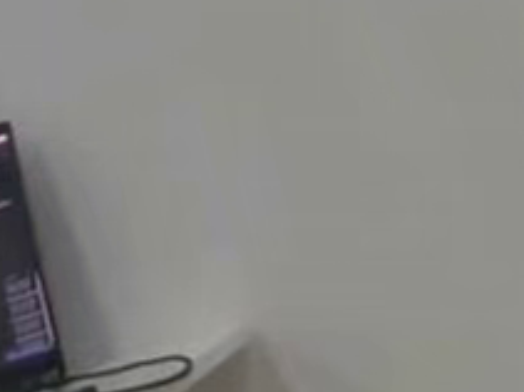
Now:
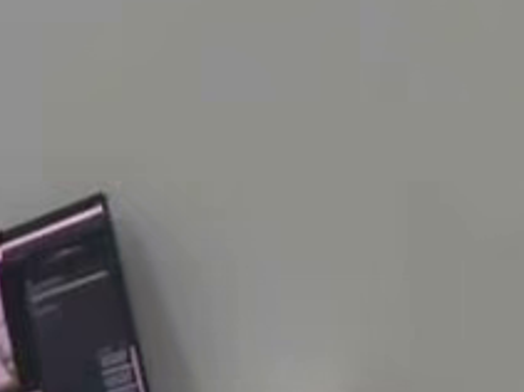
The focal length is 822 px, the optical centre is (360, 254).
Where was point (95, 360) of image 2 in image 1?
[1, 289]
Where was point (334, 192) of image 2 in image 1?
[235, 122]
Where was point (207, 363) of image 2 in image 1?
[112, 291]
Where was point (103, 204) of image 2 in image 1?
[7, 133]
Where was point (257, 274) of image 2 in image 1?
[160, 203]
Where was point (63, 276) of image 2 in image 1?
out of view
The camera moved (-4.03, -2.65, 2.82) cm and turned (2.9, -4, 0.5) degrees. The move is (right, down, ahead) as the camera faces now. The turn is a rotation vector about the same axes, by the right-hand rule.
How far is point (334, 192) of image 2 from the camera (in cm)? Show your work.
Same point in image 1: (235, 122)
Lens distortion: small
Without the rotation = (235, 122) rotated by (-2.9, 4, -0.5) degrees = (293, 166)
Disparity in x = 293 − 334 = -41 px
Pixels from centre = 293 − 360 = -67 px
Depth = (focal length × move right − pixels from centre × move ahead) / disparity = (822 × (-4.03) − (-67) × 2.82) / (-41) = (-3312.66 − (-188.94)) / (-41) = -3123.72 / (-41) = 76.2 cm
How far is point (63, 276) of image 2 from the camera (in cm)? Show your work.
Same point in image 1: out of view, so can't triangulate
Depth by eye ≈ 86.2 cm
